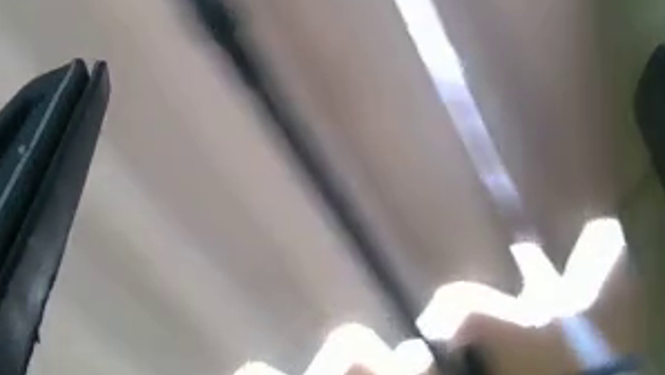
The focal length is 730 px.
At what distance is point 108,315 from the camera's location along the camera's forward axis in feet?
3.61

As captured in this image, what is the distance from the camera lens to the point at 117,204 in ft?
3.05

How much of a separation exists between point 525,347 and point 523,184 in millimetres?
292

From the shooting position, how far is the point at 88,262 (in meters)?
1.02

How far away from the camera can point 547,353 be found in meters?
1.13

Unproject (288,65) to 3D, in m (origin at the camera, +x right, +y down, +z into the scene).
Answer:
(-0.051, -0.146, 0.849)

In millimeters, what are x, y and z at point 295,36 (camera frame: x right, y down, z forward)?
(-41, -174, 813)

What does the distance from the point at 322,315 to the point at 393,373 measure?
0.548 ft

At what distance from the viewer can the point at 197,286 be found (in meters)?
1.07

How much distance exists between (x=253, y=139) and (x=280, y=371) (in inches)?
21.48

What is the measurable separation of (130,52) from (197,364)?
2.068ft

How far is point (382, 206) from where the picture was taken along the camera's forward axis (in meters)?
1.03

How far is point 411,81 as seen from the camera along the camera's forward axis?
2.764 ft

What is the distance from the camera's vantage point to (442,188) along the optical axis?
99.5cm

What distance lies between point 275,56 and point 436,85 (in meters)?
0.19

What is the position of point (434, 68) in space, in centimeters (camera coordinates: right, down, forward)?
(11.7, -14.0, 82.7)

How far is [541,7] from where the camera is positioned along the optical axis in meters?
0.84

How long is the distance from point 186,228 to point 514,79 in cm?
46.8
